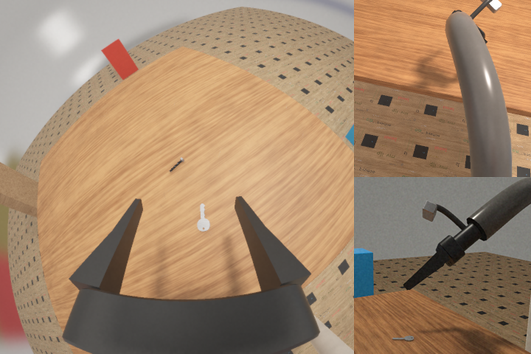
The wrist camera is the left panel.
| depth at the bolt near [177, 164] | 33.4 cm. |
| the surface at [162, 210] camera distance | 31.2 cm. |
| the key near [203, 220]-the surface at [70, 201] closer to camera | The key near [203, 220]. |
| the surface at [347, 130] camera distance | 76.4 cm. |
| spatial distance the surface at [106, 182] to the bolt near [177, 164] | 20.1 cm. |
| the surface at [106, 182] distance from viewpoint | 40.1 cm. |
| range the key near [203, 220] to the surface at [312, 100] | 155.5 cm. |
